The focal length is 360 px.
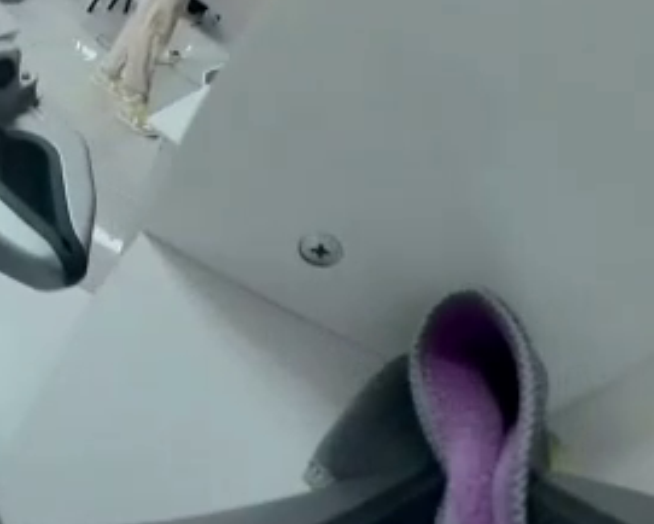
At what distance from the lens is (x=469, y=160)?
103 mm

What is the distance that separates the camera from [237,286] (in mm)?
148

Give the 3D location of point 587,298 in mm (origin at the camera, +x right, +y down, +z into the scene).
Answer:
(109, 15, 127)

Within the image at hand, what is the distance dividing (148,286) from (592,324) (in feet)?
0.604

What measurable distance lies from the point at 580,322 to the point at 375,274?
9.9cm

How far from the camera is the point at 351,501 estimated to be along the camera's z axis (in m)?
0.079

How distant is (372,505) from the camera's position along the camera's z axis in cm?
7.6

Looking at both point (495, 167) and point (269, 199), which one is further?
point (269, 199)

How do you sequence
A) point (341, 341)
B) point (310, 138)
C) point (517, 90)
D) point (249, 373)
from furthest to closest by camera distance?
point (341, 341) → point (249, 373) → point (310, 138) → point (517, 90)

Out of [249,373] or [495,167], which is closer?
[495,167]

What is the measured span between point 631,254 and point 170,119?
1190 mm

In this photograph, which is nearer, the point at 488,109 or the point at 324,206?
the point at 488,109

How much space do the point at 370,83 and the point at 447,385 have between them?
0.288 feet

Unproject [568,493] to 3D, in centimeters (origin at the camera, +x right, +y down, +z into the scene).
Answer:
(5.2, 5.7, 6.4)

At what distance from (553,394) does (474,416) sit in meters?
0.129

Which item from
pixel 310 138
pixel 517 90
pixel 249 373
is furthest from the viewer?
pixel 249 373

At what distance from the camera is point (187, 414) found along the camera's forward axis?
0.390 ft

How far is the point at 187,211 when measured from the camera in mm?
132

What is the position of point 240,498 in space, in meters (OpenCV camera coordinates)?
(-0.033, 0.073, 0.111)

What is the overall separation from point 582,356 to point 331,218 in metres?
0.144

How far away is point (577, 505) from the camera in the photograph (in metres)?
0.057

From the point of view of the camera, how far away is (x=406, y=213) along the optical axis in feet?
0.389

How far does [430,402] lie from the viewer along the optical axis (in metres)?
0.098
